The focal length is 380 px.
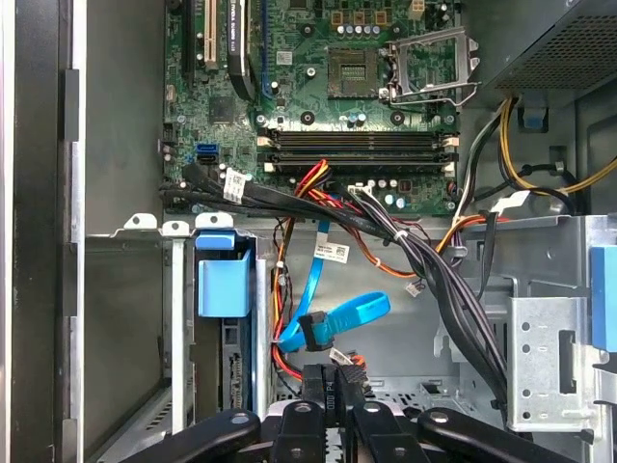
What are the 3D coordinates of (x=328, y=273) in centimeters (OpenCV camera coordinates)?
(1.9, 3.2, 33.0)

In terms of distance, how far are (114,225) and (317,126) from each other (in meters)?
0.176

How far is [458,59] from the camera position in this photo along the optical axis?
11.70 inches

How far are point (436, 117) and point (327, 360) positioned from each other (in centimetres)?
22.5

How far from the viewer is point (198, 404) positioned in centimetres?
17.9

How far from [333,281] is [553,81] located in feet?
0.737

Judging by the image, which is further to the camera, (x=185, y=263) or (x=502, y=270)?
(x=502, y=270)

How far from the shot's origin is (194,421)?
179mm

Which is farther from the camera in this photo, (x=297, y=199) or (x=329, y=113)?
(x=329, y=113)

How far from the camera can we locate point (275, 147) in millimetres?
308

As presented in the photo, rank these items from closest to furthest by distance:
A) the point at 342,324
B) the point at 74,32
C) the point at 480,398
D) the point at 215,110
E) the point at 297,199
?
the point at 74,32, the point at 342,324, the point at 297,199, the point at 480,398, the point at 215,110

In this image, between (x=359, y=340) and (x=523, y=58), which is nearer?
(x=523, y=58)

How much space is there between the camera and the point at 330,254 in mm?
274

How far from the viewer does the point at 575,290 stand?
17.8cm

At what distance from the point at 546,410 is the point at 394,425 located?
0.362 ft

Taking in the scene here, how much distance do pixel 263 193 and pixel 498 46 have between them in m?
0.192

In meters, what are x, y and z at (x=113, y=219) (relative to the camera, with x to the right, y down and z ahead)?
(-0.111, -0.009, 0.220)

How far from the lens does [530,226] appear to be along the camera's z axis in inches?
8.02

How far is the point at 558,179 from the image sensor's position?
32.2cm

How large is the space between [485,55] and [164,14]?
0.857ft

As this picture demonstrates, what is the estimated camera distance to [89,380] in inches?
8.09

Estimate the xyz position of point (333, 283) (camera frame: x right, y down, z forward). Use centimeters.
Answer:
(2.3, 4.1, 33.0)

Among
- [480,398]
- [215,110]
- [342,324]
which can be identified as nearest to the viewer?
[342,324]
